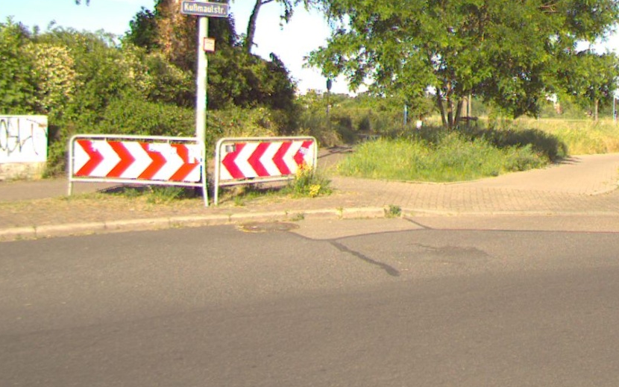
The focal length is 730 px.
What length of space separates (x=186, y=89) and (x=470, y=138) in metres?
7.14

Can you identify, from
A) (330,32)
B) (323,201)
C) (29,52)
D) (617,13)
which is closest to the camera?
(323,201)

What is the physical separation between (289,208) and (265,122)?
1209cm

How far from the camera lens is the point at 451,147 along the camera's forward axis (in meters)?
16.2

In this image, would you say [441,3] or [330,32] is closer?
[441,3]

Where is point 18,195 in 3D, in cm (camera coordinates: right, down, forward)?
(-390, -1, 1085)

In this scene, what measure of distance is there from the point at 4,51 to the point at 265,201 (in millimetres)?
6141

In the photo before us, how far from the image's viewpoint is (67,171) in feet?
37.9

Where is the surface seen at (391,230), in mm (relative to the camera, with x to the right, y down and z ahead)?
(964, 421, 8579)

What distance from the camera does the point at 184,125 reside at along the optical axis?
57.0 feet

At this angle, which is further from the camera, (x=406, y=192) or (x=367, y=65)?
(x=367, y=65)

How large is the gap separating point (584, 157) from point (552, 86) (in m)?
5.56

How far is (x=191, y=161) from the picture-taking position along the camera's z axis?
10977 millimetres

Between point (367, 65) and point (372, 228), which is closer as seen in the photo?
point (372, 228)

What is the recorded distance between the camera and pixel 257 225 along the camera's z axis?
9161 mm

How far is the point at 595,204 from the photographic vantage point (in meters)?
11.0

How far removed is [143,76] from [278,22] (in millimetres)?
3485

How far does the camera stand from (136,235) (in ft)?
28.2

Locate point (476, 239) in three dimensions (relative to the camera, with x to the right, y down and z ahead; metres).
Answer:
(1.82, 0.49, 7.90)

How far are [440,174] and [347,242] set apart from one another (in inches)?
277

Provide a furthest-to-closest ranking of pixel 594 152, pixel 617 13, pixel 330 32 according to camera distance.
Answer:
1. pixel 594 152
2. pixel 330 32
3. pixel 617 13

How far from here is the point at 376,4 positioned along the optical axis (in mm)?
15004

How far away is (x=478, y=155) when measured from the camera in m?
16.1
